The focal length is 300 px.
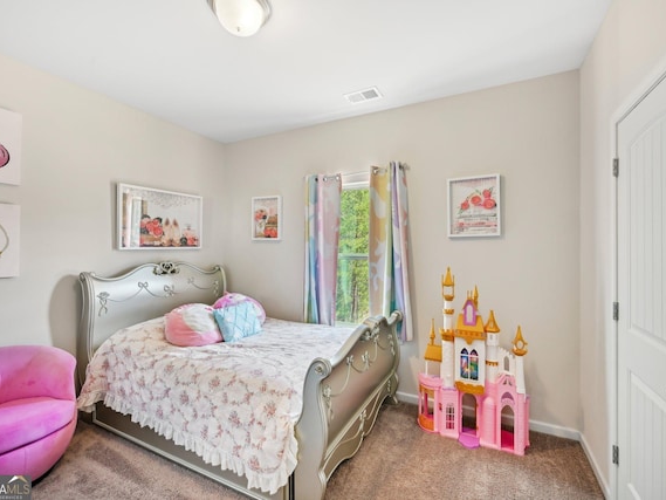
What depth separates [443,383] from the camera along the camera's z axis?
7.41 feet

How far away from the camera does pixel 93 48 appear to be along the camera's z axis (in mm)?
1956

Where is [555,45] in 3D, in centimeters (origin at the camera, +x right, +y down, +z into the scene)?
(142, -130, 192)

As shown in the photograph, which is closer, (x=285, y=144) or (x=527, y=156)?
(x=527, y=156)

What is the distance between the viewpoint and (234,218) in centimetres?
362

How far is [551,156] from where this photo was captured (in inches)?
87.9

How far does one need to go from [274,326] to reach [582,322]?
2.44m

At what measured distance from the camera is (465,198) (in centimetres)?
247

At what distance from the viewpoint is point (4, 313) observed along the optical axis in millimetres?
2014

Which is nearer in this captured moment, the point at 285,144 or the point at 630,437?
the point at 630,437

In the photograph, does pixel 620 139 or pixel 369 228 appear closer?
pixel 620 139

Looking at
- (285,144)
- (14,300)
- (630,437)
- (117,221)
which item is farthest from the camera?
(285,144)

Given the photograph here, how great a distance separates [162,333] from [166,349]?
0.32m

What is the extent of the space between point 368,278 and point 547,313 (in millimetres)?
1427

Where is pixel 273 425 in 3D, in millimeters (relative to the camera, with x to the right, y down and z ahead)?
(-304, 896, 1528)

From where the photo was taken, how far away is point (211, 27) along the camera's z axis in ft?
5.85

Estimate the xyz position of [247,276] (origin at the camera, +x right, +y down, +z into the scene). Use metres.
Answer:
(-1.00, 0.32, 3.50)

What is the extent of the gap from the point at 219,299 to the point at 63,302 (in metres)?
1.22

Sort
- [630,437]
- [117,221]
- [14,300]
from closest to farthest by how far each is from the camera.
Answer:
[630,437] < [14,300] < [117,221]

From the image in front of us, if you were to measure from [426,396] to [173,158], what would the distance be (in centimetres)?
327

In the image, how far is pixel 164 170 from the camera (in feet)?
9.91

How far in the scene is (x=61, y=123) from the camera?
2.31 m

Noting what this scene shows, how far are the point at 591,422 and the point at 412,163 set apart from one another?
224 cm
